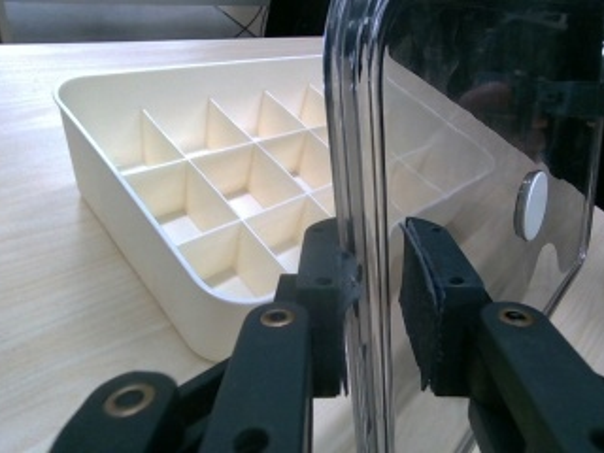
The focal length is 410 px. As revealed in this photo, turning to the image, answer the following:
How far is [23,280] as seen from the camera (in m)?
0.250

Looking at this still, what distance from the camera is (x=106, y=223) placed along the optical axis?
0.278 meters

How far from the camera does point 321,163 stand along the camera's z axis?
357 millimetres

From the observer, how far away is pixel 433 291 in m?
0.077

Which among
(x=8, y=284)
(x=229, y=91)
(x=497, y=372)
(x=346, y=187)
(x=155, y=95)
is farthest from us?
(x=229, y=91)

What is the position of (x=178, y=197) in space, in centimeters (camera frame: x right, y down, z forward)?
(-8.8, -2.1, 30.1)

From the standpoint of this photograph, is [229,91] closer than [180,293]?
No

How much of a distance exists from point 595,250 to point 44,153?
551 mm

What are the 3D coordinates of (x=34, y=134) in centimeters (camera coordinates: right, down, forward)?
(-20.7, -7.1, 33.4)

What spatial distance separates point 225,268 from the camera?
11.08 inches

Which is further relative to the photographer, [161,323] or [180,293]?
[161,323]

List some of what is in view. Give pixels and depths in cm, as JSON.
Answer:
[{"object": "tray", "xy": [136, 142], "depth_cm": 32.4}]

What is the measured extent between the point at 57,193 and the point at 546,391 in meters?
0.325

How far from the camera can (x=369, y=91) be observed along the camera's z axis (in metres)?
0.080

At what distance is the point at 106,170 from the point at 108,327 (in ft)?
0.292

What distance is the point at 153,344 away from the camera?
243mm

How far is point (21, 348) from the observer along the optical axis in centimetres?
22.4
